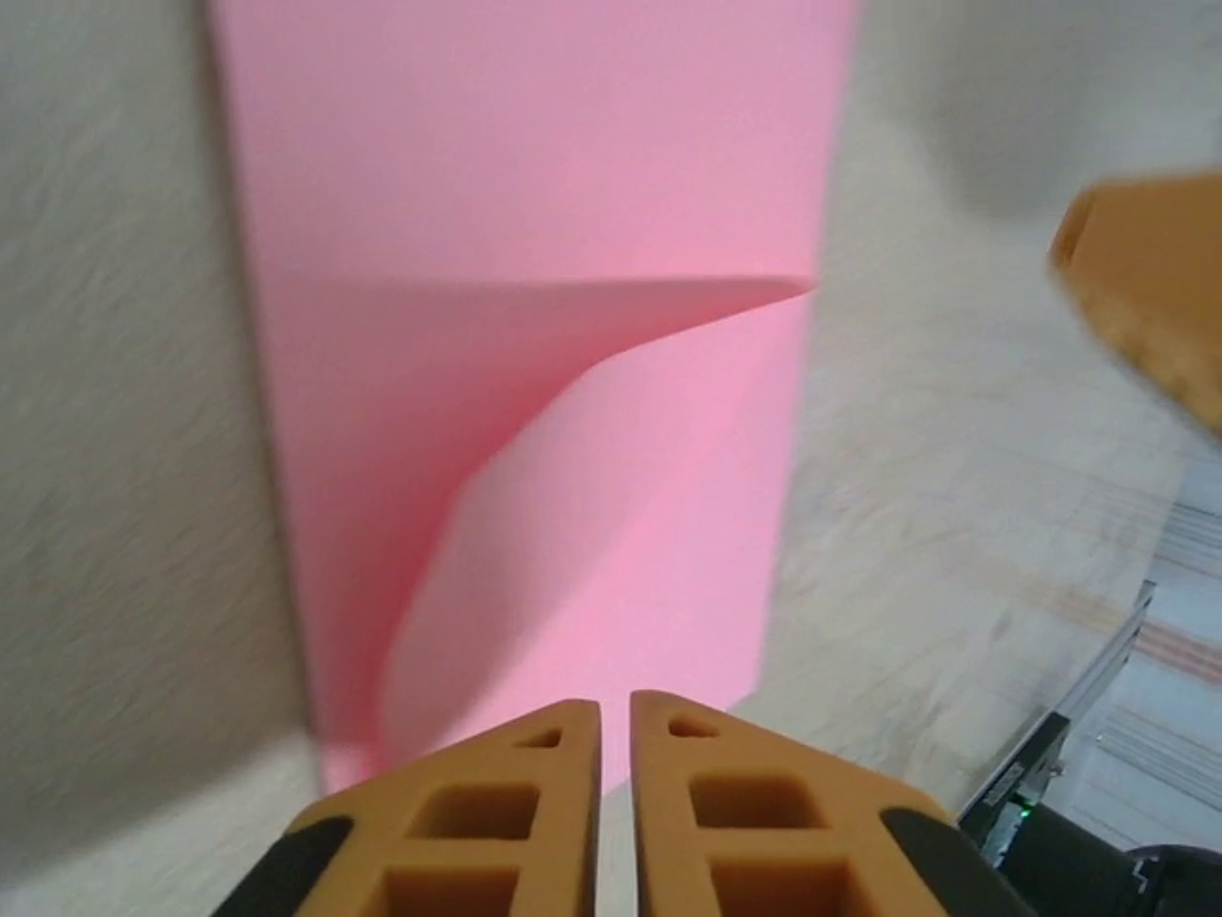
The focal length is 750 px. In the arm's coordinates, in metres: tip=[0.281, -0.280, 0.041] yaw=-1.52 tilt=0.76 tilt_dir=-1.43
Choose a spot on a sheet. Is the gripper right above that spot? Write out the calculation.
Sheet: at (575, 554)
Where the gripper would land: (493, 637)
Error right in the picture ≈ 0.016 m
Error up in the picture ≈ 0.008 m
Picture right, in the arm's axes = (cos(yaw), sin(yaw)) = (cos(-1.52), sin(-1.52)) = (0.051, -0.999)
Picture up, in the arm's axes = (-sin(yaw), cos(yaw)) = (0.999, 0.051)
Move = error right × picture right + error up × picture up = 0.016 × (0.051, -0.999) + 0.008 × (0.999, 0.051) = (0.009, -0.016) m
Goal = tip + move = (0.281, -0.280) + (0.009, -0.016) = (0.290, -0.296) m
Length of the move = √(0.009² + (-0.016)²) = 0.018 m
Lined up (within 0.02 m)? 0.018 < 0.02, so yes
